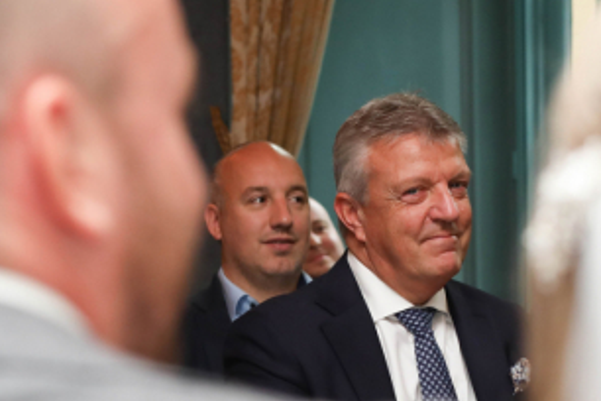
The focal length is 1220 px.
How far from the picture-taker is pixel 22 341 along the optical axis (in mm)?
698

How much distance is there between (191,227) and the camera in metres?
0.85

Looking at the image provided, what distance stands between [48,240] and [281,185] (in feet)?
14.1

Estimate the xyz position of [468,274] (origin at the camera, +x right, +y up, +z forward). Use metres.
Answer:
(0.83, -0.36, 5.96)

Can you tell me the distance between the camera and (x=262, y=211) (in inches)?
196

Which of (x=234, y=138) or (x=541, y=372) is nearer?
(x=541, y=372)

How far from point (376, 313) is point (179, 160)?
2.67 metres

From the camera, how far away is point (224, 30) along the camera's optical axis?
20.5 feet

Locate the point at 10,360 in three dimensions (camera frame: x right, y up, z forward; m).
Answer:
(-0.16, -0.09, 0.68)

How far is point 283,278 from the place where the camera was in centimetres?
491

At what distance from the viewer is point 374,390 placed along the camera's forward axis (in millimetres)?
3240

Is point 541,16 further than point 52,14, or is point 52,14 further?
point 541,16

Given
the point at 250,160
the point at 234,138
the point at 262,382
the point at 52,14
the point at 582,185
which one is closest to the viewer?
the point at 52,14

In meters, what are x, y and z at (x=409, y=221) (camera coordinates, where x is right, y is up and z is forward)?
(0.32, -0.06, 3.54)

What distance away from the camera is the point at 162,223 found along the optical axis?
82cm

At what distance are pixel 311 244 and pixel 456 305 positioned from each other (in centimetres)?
212

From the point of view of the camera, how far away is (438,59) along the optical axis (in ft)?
19.6

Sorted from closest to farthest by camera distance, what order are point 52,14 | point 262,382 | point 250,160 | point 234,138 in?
1. point 52,14
2. point 262,382
3. point 250,160
4. point 234,138

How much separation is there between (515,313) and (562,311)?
257 cm

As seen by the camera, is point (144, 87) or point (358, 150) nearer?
point (144, 87)

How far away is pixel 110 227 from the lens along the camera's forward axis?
2.58ft

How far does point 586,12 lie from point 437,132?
2.64 meters

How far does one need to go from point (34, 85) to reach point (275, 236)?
4175 mm
